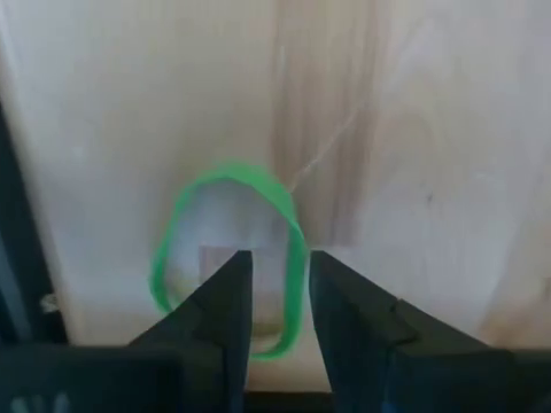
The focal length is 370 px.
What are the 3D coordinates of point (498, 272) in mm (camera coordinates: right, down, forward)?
(64, 19, 113)

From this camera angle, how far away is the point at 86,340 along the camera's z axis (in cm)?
12.0

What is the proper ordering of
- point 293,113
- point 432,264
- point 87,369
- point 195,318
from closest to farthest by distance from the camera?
1. point 87,369
2. point 195,318
3. point 293,113
4. point 432,264

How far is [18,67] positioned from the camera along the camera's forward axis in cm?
8.2

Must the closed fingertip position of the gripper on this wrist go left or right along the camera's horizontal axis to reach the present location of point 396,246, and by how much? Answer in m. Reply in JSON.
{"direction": "right", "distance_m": 0.031}

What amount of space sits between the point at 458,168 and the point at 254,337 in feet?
0.255

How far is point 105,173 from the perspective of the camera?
94 millimetres

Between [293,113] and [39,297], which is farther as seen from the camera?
[39,297]

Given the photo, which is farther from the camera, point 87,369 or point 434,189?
point 434,189

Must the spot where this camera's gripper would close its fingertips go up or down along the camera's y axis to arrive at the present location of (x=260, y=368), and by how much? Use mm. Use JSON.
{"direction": "down", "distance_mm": 37}

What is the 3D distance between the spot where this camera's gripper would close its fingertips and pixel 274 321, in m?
0.020

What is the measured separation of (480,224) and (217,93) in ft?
0.256

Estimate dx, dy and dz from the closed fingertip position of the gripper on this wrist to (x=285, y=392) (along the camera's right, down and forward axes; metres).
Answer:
(0.001, 0.048, 0.025)

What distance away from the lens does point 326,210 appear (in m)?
0.101

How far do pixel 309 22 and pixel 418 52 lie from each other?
0.082ft

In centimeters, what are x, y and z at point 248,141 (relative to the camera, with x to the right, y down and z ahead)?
(-0.7, -1.6, 9.2)

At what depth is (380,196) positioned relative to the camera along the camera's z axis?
100 millimetres

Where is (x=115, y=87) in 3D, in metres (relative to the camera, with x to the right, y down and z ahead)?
(-0.038, -0.028, 0.085)

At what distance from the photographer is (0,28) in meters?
0.078

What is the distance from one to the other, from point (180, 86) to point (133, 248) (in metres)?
0.047

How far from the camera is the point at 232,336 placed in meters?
0.061

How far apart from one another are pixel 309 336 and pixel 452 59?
88 millimetres

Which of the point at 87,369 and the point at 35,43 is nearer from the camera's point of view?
the point at 87,369

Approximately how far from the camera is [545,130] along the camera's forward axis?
0.094 metres

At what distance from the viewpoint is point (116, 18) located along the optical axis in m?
0.079

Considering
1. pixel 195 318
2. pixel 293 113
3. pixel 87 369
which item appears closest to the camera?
pixel 87 369

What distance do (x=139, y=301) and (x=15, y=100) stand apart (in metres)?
0.065
